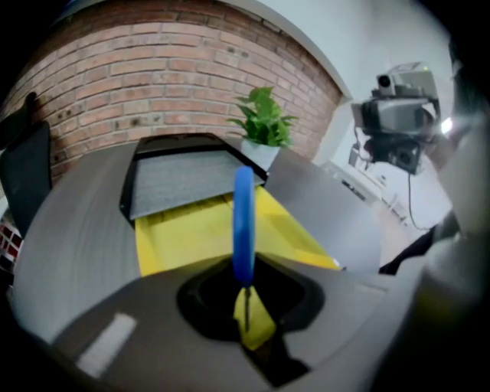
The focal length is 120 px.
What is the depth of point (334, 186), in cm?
42.5
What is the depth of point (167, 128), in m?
0.406
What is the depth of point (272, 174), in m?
0.356
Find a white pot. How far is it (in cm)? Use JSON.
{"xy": [262, 154], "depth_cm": 26.2}
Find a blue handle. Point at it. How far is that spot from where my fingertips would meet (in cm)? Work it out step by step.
Where the fingertips would meet: at (253, 249), depth ≈ 11.0 cm
Blue handle: at (243, 196), depth ≈ 8.5 cm
Forward = object depth - fingertip depth = 8.5 - 11.0 = -2.5 cm
Right of the fingertips ≈ -0.9 cm
Down from the fingertips ≈ -5.3 cm
Straight-line distance = sqrt(forward^2 + right^2 + down^2) = sqrt((-2.5)^2 + (-0.9)^2 + (-5.3)^2) = 5.9 cm
